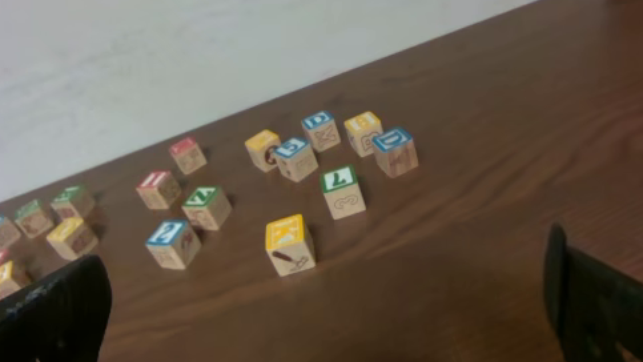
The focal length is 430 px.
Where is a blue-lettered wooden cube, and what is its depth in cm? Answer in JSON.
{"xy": [396, 155], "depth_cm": 38.7}
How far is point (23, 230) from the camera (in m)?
0.518
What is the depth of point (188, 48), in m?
0.578
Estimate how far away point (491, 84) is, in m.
0.487
